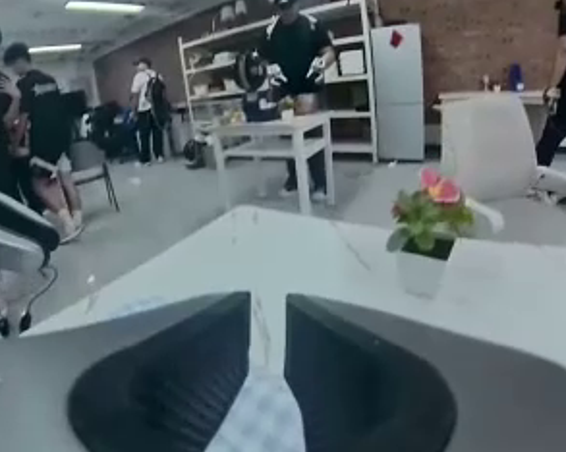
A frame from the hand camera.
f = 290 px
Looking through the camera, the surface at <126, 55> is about 498.5 centimeters away.
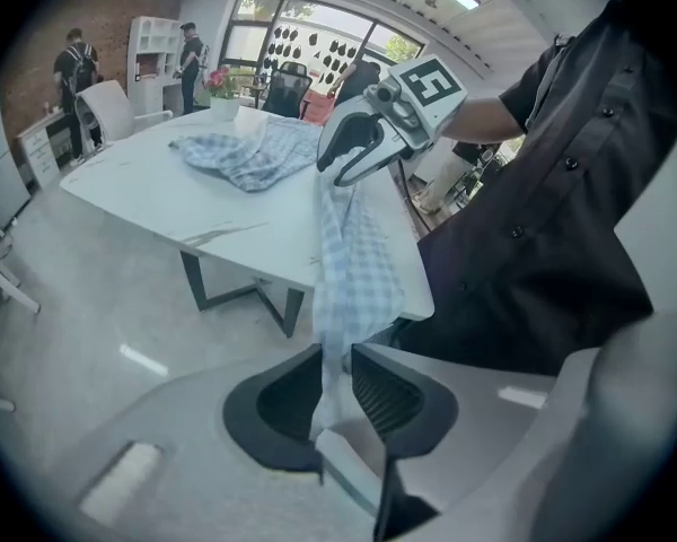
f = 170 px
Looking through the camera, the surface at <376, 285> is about 20.4 centimeters away.
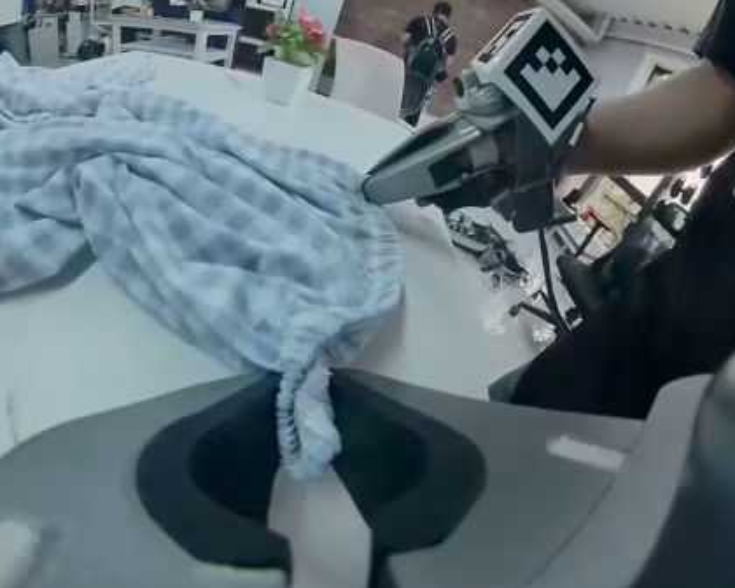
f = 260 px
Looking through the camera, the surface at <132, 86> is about 20.0 centimeters away.
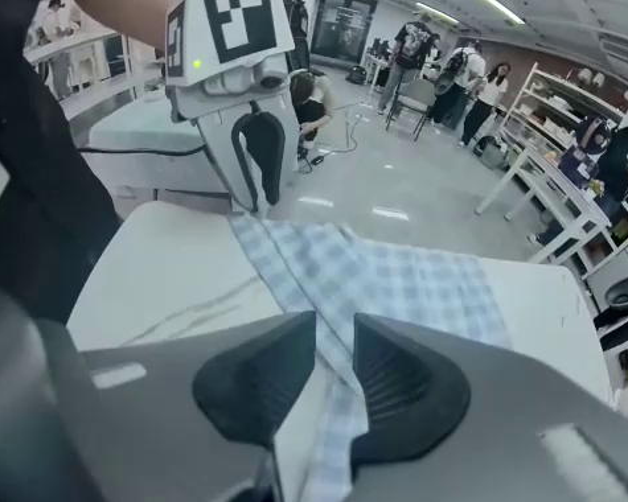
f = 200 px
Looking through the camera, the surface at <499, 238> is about 134.3 centimeters away.
